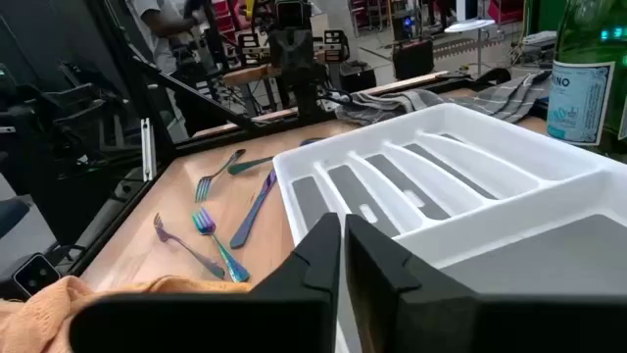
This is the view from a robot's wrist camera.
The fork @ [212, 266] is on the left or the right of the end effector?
left
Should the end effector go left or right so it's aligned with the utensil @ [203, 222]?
left
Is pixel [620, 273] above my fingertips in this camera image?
no
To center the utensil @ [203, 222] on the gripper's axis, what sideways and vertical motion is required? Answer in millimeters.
173 to the left and 168 down
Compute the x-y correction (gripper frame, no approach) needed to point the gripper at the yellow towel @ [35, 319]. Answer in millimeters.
258 to the left and 160 down
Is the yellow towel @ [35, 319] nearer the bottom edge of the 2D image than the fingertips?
yes
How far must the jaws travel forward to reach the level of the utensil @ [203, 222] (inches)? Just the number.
12.3
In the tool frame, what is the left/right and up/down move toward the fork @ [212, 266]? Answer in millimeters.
131 to the left and 173 down
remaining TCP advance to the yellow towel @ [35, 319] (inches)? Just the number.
4.7
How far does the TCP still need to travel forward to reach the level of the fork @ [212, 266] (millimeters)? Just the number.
215
